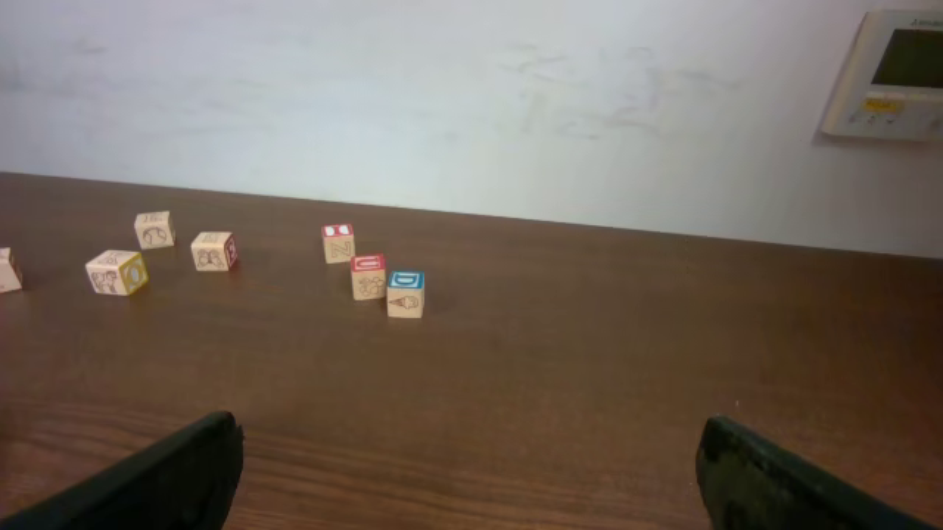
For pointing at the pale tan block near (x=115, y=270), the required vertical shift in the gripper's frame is down.
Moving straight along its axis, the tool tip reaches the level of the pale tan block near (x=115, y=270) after 30.3 cm.
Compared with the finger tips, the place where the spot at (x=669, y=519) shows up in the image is lower.
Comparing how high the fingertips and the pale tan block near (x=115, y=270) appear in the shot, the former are lower.
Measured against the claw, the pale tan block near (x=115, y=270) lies left.
